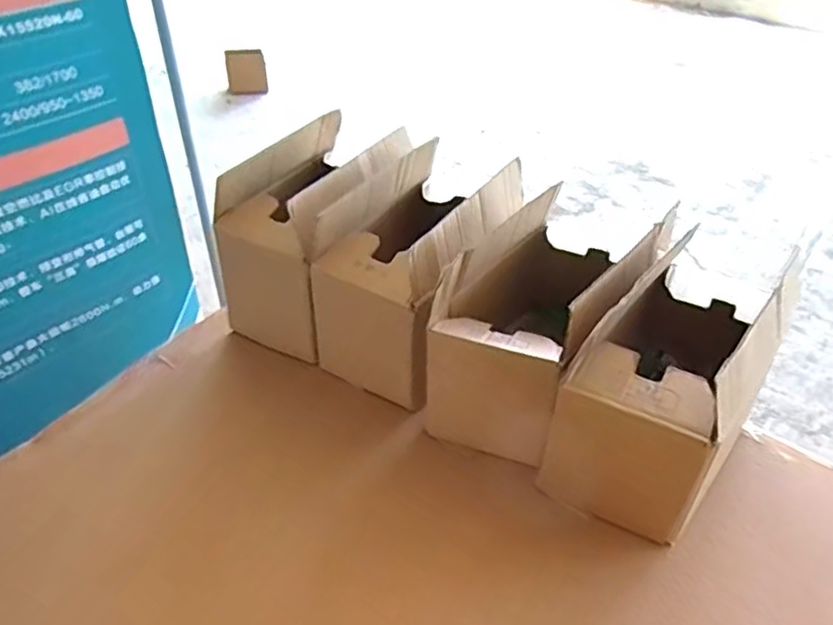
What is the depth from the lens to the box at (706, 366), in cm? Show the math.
Opposite edges: (797, 247), (660, 545)
Physical size parallel to the image plane ~ 31.6 cm
Size in the image = sqrt((797 - 660)**2 + (545 - 247)**2) = 328 px
Focal length ~ 670 px
Depth = focal length * physical size / size in the image = 670 * 31.6 / 328 = 64.5 cm
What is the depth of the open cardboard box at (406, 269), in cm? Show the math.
Opposite edges: (437, 140), (324, 370)
Physical size parallel to the image plane ~ 29.6 cm
Size in the image = sqrt((437 - 324)**2 + (370 - 140)**2) = 256 px
Depth = focal length * physical size / size in the image = 670 * 29.6 / 256 = 77.5 cm
